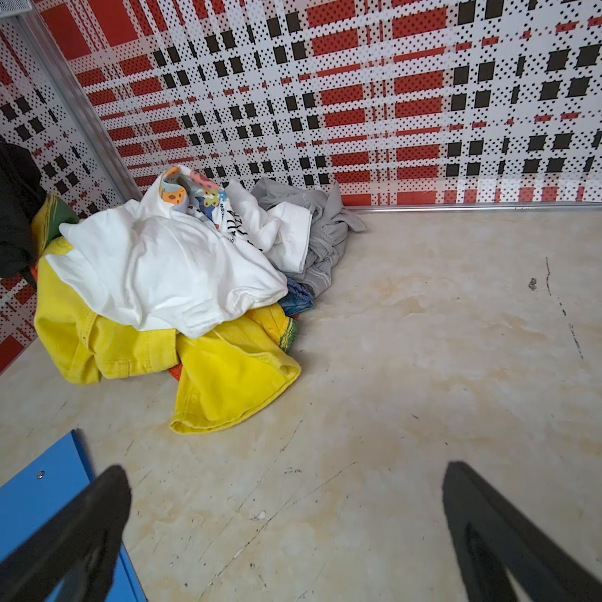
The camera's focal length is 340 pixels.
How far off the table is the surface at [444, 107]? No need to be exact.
Approx. 0.13 m.
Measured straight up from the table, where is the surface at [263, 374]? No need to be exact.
Approx. 0.03 m.
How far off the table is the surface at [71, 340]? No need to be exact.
Approx. 0.10 m.
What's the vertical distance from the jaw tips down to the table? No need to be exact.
Approx. 0.23 m.
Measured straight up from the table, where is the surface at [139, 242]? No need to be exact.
Approx. 0.16 m.
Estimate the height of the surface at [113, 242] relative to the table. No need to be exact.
Approx. 0.18 m.
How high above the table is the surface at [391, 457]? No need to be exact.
Approx. 0.00 m.
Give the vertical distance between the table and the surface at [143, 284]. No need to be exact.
Approx. 0.13 m.
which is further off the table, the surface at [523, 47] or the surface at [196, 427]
The surface at [523, 47].
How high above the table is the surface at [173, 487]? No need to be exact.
Approx. 0.00 m.
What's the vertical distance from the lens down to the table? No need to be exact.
Approx. 0.33 m.
